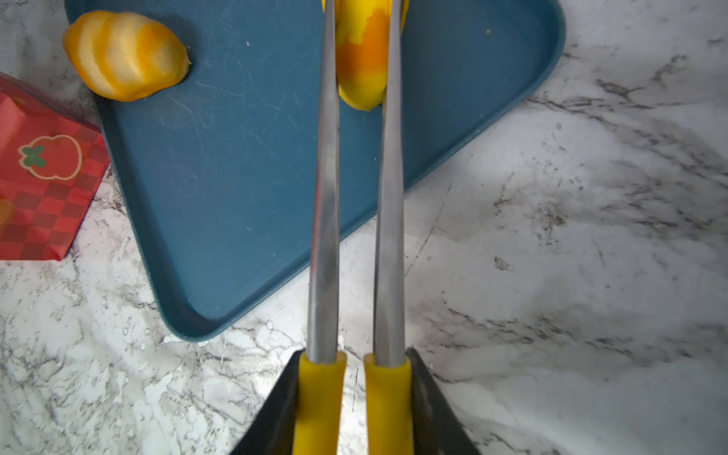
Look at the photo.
farther item, the point at (x=308, y=196) vs the point at (x=178, y=148):
point at (x=178, y=148)
the point at (x=200, y=234) depth from viewpoint (m):
0.172
the point at (x=157, y=143) distance from viewpoint (m):
0.197
depth to the point at (x=612, y=116) (m):
0.114
